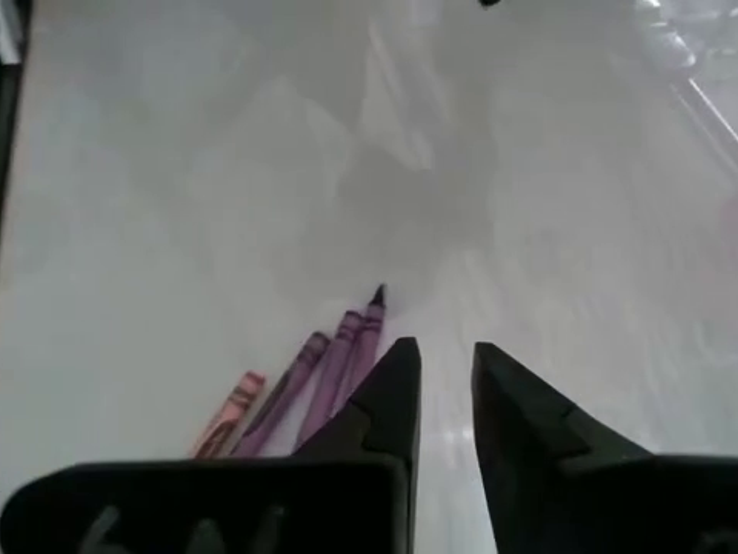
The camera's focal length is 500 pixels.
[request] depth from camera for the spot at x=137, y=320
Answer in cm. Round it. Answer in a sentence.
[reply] Measured from the camera, the spot at x=137, y=320 is 24cm away.
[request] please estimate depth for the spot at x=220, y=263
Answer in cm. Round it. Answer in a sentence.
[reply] The z-distance from the camera to the spot at x=220, y=263 is 25cm.
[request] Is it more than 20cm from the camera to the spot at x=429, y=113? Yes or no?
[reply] Yes.
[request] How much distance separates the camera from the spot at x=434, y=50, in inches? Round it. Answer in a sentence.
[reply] Relative to the camera, the spot at x=434, y=50 sits at a depth of 14in.
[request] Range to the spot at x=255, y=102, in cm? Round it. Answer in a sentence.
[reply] In this image, the depth of the spot at x=255, y=102 is roughly 32cm.
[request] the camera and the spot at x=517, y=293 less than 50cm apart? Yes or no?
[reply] Yes.
